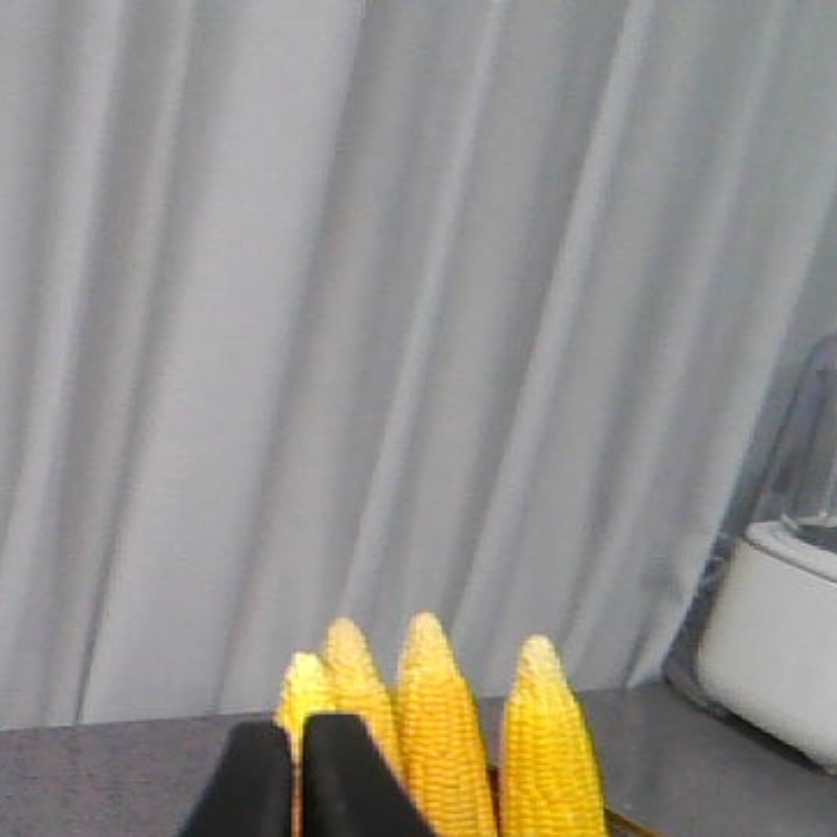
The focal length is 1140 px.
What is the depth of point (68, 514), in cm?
76.1
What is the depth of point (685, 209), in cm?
89.0
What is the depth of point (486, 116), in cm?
79.0
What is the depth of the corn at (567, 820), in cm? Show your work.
Real size ~ 4.6 cm
Edges: (503, 827), (604, 816)
Size in pixels = sqrt((604 - 503)**2 + (827 - 816)**2) = 102 px
Distance = focal length * real size / size in pixels = 1140 * 4.6 / 102 = 51.4 cm
